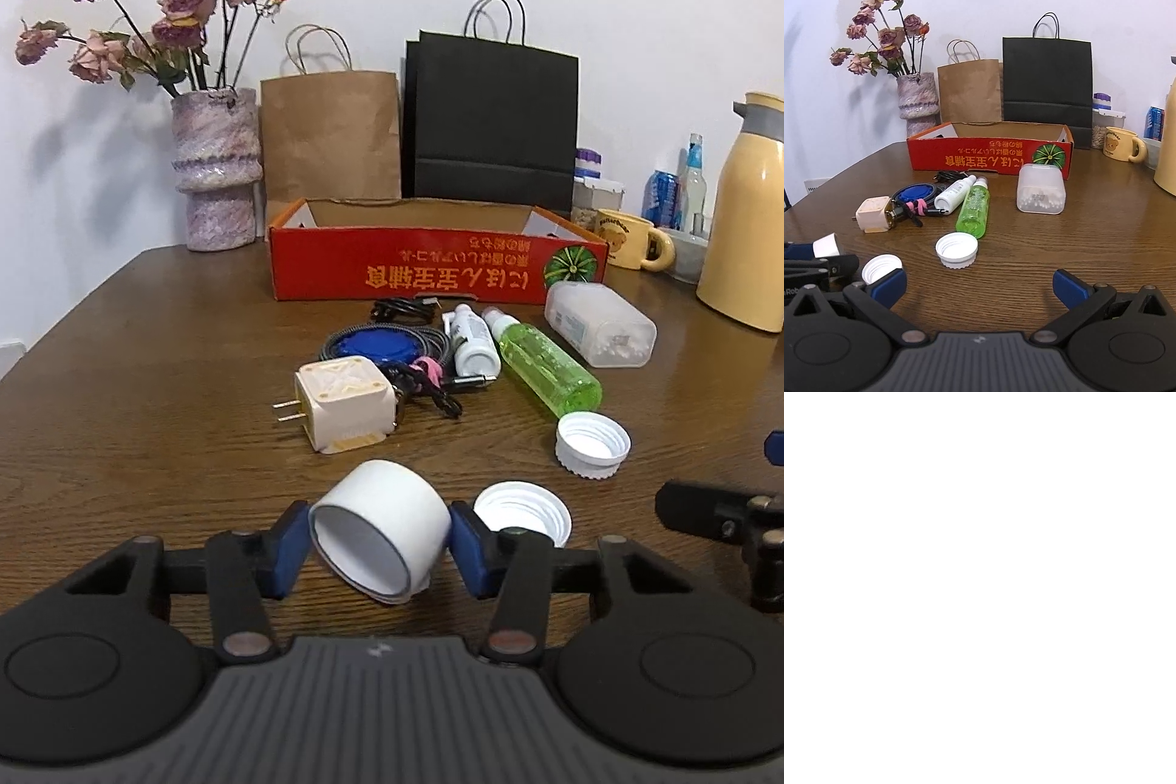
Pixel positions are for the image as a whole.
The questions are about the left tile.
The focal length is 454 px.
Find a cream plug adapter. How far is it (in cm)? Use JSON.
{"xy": [344, 402], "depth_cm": 21.7}
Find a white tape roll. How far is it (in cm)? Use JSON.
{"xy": [381, 531], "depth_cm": 12.5}
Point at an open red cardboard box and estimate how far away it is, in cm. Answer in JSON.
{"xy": [435, 273], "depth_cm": 40.5}
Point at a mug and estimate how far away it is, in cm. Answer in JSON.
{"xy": [629, 237], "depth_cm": 57.3}
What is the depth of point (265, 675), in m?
0.051
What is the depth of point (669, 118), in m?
0.640
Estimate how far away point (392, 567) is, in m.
0.135
